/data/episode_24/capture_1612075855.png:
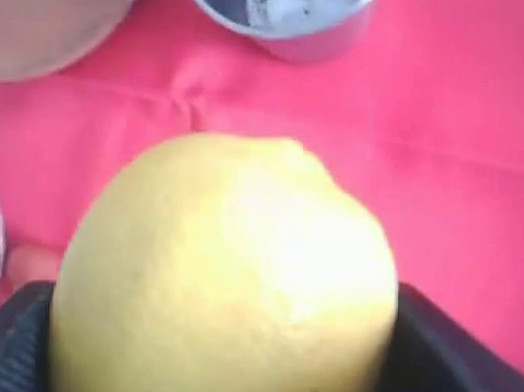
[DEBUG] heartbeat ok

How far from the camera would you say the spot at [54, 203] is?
30.7 cm.
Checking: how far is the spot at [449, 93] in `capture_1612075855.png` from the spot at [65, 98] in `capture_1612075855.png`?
17.2 cm.
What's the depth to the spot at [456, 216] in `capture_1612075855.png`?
27.5 cm.
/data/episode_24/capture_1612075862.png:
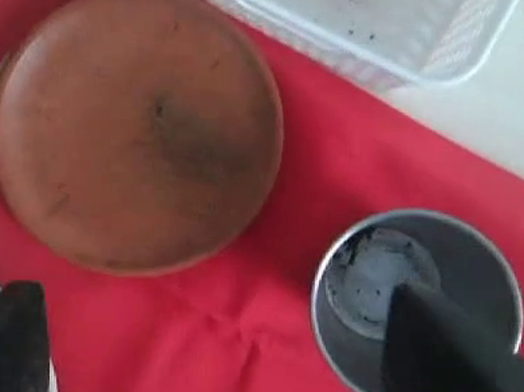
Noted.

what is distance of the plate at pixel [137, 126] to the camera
33.5 cm.
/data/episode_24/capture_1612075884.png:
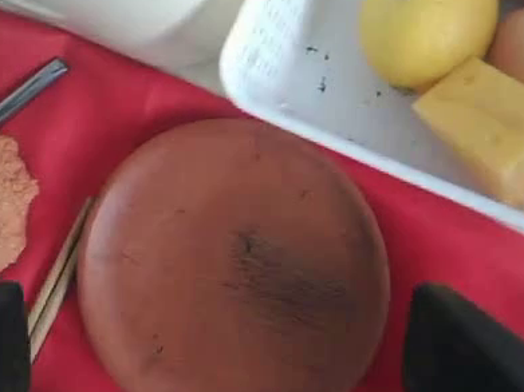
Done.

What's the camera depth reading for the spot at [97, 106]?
34.4 cm.
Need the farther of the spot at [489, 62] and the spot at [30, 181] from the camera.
The spot at [30, 181].
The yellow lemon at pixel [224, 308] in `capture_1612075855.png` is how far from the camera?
8.9 cm.
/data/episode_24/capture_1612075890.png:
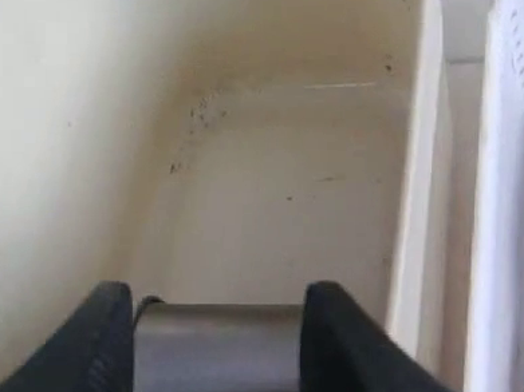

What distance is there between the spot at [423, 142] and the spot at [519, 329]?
12.7 cm.
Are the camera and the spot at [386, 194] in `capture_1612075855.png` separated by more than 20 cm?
Yes.
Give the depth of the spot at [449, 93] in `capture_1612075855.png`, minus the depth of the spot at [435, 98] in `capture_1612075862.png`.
-6.3 cm.
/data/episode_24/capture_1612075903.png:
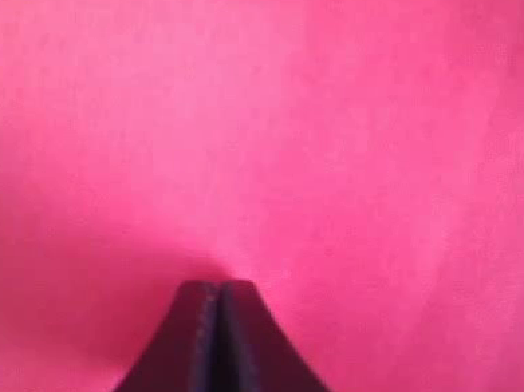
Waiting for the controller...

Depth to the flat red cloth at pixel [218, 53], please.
10.7 cm.
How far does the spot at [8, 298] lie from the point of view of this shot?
11.4 cm.
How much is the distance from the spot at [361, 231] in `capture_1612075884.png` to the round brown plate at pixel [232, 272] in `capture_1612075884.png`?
6.5 cm.
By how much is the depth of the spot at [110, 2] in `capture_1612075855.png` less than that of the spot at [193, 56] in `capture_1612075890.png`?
5.0 cm.
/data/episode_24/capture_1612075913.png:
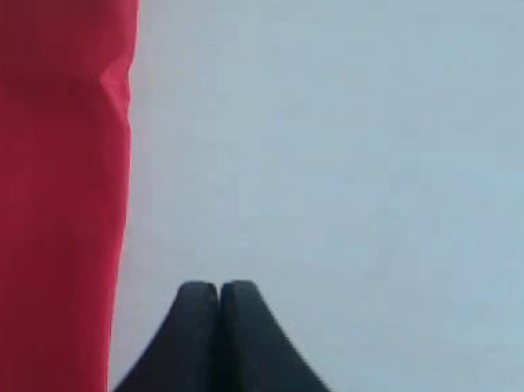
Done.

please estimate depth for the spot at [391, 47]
27.2 cm.
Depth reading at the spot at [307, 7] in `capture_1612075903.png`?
10.6 cm.
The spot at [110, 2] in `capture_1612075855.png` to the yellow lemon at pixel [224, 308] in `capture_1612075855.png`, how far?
23.9 cm.
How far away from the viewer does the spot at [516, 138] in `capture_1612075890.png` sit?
26.8 cm.
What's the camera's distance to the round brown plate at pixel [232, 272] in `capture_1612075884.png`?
32.2 cm.
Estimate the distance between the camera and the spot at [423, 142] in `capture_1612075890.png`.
16.7 cm.
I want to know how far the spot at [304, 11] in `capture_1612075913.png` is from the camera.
26.7 cm.
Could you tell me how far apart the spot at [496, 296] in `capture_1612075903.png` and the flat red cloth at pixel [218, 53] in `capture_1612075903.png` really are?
6.3 cm.
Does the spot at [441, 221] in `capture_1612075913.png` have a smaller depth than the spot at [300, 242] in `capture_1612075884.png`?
Yes.
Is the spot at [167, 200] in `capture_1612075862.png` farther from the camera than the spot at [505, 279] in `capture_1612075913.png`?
Yes.
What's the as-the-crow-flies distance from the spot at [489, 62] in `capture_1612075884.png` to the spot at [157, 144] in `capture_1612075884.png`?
15.5 cm.
